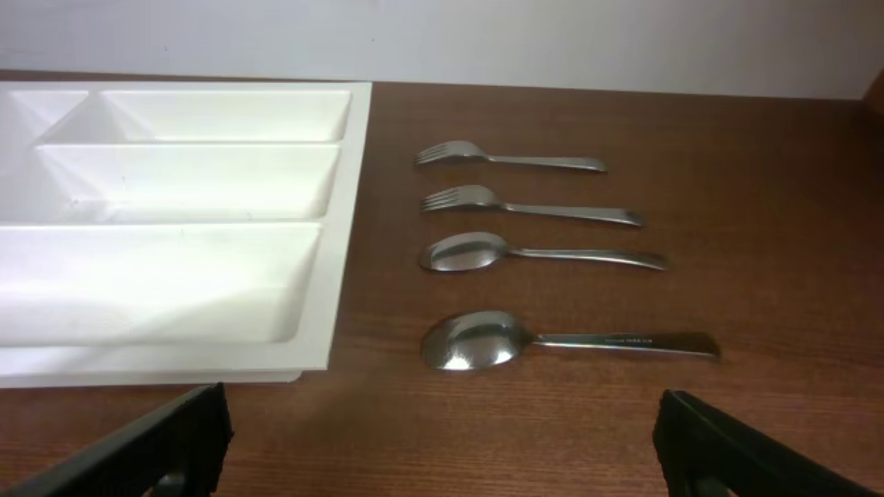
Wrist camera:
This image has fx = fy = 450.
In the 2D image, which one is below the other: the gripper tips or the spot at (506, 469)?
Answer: the spot at (506, 469)
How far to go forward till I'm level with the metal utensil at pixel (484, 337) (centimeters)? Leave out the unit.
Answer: 15.6
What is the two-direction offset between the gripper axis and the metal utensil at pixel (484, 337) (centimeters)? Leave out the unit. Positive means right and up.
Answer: 2.7, -9.4
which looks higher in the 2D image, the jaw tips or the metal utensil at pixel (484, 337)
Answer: the metal utensil at pixel (484, 337)
